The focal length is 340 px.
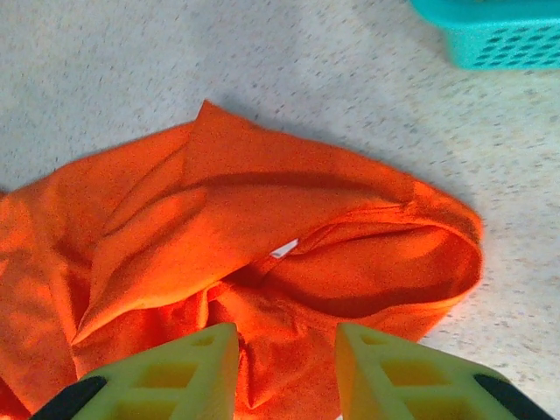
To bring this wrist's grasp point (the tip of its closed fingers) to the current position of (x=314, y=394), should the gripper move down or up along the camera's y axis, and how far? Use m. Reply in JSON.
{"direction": "down", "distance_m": 0.101}

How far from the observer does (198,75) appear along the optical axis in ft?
1.12

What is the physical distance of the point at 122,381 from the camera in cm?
6.3

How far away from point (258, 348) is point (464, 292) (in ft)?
0.52

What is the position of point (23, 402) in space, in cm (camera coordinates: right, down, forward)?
(-23.5, 17.2, 30.9)

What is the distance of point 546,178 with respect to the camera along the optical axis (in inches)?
9.39

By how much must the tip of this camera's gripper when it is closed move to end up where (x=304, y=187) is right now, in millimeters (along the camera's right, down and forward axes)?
(16, -54, 165)

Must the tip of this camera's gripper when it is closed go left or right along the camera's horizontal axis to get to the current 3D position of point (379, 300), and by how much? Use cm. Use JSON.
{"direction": "right", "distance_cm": 7.1}

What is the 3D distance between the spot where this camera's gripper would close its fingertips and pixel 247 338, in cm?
19.5

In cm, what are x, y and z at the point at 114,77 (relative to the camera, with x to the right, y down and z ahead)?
(-18.5, -15.1, 37.6)

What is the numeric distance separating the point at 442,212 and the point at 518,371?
0.12m

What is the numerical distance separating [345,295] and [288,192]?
0.09 metres

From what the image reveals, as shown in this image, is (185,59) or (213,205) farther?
(185,59)

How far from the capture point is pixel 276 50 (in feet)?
1.05

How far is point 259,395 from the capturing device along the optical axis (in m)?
0.26

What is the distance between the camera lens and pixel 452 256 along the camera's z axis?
0.24 m

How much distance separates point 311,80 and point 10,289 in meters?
0.38

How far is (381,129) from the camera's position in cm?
27.9

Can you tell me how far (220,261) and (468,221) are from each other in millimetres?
177

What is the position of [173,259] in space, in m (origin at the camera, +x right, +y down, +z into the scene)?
(-0.078, 0.033, 0.249)

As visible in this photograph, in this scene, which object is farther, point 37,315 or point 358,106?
point 37,315

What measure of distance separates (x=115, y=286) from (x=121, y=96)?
215mm

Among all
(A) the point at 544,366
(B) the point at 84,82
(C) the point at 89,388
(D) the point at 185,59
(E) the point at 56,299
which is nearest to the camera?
(C) the point at 89,388

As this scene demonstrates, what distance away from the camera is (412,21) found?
0.933 feet

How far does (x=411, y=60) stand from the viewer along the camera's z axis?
28.0 cm

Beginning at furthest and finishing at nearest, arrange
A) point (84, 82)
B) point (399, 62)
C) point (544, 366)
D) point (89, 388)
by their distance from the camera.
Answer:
point (84, 82)
point (399, 62)
point (544, 366)
point (89, 388)

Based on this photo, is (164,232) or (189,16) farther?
(189,16)
